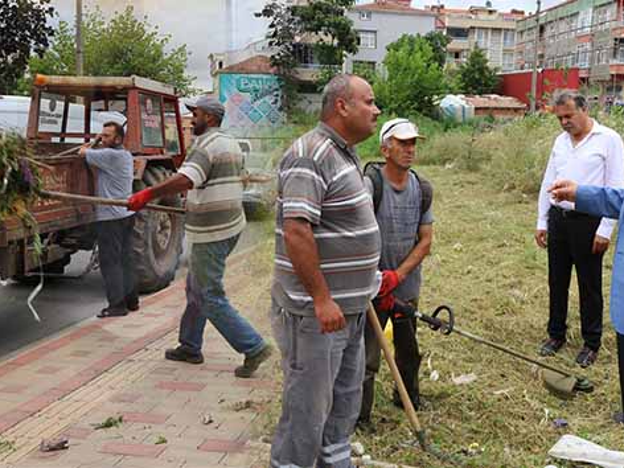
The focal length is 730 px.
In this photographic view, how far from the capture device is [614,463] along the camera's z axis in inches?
129

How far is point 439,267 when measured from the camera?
7454mm

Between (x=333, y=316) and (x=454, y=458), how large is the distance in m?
1.22

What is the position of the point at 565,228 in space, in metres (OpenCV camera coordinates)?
(1.60, -0.04, 4.56)

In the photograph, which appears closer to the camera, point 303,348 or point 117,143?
point 303,348

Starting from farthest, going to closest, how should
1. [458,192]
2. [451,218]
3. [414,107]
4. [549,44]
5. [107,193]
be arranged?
1. [549,44]
2. [414,107]
3. [458,192]
4. [451,218]
5. [107,193]

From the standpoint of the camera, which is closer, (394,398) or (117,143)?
(394,398)

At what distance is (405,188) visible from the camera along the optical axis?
141 inches

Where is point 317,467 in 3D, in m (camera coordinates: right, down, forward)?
(0.02, 0.97, 3.01)

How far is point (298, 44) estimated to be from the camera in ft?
12.5

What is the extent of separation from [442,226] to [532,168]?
10.8ft

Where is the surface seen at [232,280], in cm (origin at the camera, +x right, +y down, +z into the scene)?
(-78, 46, 715)

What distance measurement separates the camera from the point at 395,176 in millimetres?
3534

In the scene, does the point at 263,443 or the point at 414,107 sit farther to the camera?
the point at 414,107

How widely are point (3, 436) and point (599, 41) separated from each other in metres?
53.9

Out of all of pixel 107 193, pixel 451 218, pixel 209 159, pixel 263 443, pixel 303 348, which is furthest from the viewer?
pixel 451 218

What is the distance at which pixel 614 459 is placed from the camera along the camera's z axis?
3.31 metres

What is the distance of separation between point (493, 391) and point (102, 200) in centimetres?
253

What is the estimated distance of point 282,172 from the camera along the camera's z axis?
8.70 ft

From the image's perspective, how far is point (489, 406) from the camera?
402 cm

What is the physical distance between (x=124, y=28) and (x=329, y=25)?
201 cm

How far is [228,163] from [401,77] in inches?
464

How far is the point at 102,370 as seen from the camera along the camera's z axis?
4.68m
